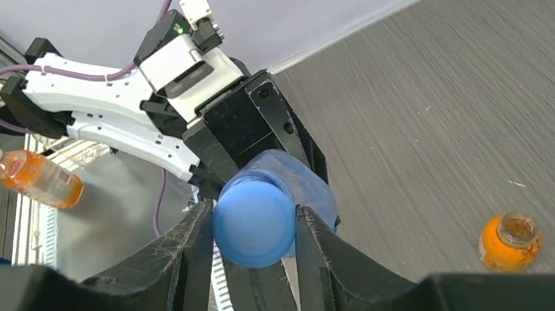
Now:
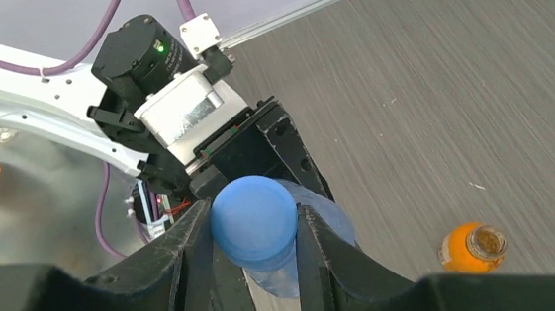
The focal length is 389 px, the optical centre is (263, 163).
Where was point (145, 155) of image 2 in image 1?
[196, 160]
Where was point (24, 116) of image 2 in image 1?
[99, 128]
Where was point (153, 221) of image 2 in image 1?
hidden
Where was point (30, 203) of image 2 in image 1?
[105, 215]
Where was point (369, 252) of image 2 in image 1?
[406, 251]
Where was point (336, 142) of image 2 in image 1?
[373, 150]
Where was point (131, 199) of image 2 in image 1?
[187, 209]
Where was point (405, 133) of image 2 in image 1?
[440, 138]
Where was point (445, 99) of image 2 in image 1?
[481, 103]
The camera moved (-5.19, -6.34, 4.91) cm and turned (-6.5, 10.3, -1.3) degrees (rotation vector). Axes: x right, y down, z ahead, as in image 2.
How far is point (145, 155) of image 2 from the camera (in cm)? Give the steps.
Match in image 1: (196, 160)
Lens distortion: small
With the camera's turn undone = (196, 160) rotated by (6.5, -10.3, 1.3) degrees = (121, 112)
Disparity in y = 112 - 155 = -43 px
Pixels from centre = 112 - 163 = -51 px
Depth = (focal length * move down - pixels from centre * move ahead) / disparity = (389 * (-6.34) - (-51) * 4.91) / (-43) = (-2466.26 - (-250.41)) / (-43) = -2215.85 / (-43) = 51.5 cm
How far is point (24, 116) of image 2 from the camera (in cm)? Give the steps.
Match in image 1: (99, 128)
Lens distortion: small
With the camera's turn undone = (99, 128) rotated by (6.5, -10.3, 1.3) degrees = (6, 72)
Disparity in y = 72 - 116 = -44 px
Pixels from centre = 72 - 163 = -91 px
Depth = (focal length * move down - pixels from centre * move ahead) / disparity = (389 * (-6.34) - (-91) * 4.91) / (-44) = (-2466.26 - (-446.81)) / (-44) = -2019.45 / (-44) = 45.9 cm
